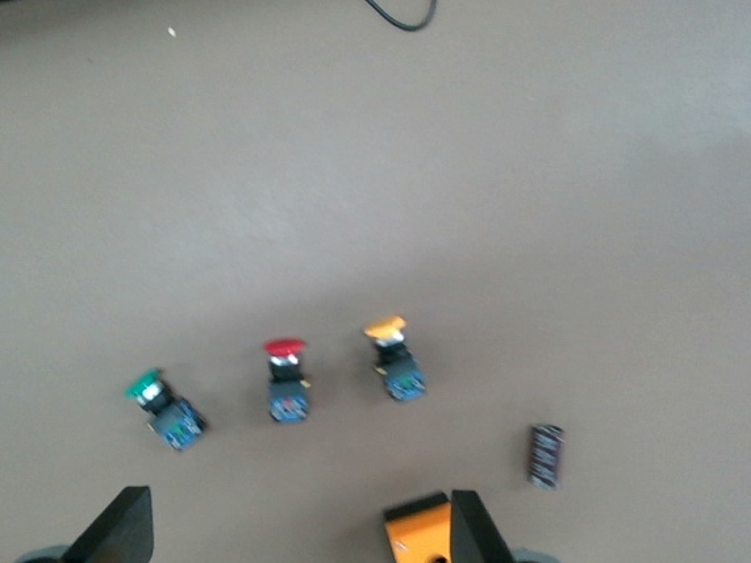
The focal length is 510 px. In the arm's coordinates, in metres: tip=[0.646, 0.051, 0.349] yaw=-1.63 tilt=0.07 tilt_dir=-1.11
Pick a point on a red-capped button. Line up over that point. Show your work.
Red-capped button: at (282, 347)
Spot straight below the gripper: (304, 349)
Offset right in the image ≈ -0.021 m
Offset up in the image ≈ 0.005 m
Image right, in the arm's axes = (cos(yaw), sin(yaw)) = (cos(-1.63), sin(-1.63)) = (-0.059, -0.998)
Image up, in the arm's axes = (-sin(yaw), cos(yaw)) = (0.998, -0.059)
Move = offset right · image right + offset up · image up = -0.021 · (-0.059, -0.998) + 0.005 · (0.998, -0.059) = (0.006, 0.021) m
New position = tip + move = (0.646, 0.051) + (0.006, 0.021) = (0.652, 0.072) m
Length of the move = √(0.006² + 0.021²) = 0.022 m
Lined up to begin with (within 0.02 m)? 0.022 ≥ 0.02, so no
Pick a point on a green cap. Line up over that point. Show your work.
Green cap: at (150, 375)
Spot straight below the gripper: (304, 349)
Offset right in the image ≈ -0.150 m
Offset up in the image ≈ -0.020 m
Image right, in the arm's axes = (cos(yaw), sin(yaw)) = (cos(-1.63), sin(-1.63)) = (-0.059, -0.998)
Image up, in the arm's axes = (-sin(yaw), cos(yaw)) = (0.998, -0.059)
Move = offset right · image right + offset up · image up = -0.150 · (-0.059, -0.998) + (-0.020) · (0.998, -0.059) = (-0.011, 0.151) m
New position = tip + move = (0.646, 0.051) + (-0.011, 0.151) = (0.635, 0.202) m
Length of the move = √((-0.011)² + 0.151²) = 0.151 m
Lined up to begin with (within 0.02 m)? 0.151 ≥ 0.02, so no
